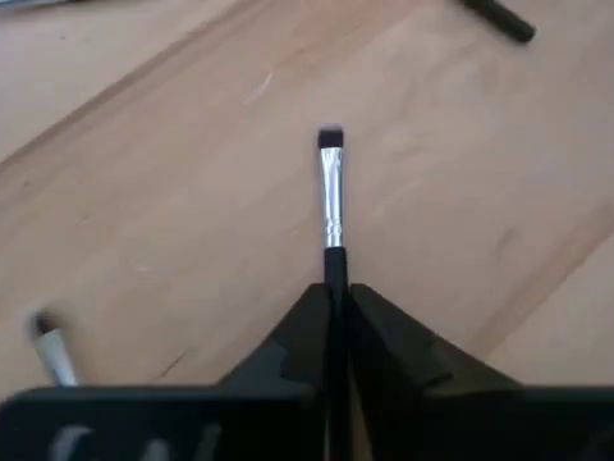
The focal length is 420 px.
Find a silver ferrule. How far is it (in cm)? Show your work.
Location: (333, 153)
Edges: (331, 147), (331, 246)
Span in the image = 246 − 147 = 99 px
Actual span ≈ 2.7 cm
Distance = focal length × actual span ÷ span in the image = 420 × 2.7 ÷ 99 = 11.5 cm
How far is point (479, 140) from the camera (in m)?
0.109
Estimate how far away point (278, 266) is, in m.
0.103
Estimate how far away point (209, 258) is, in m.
0.105
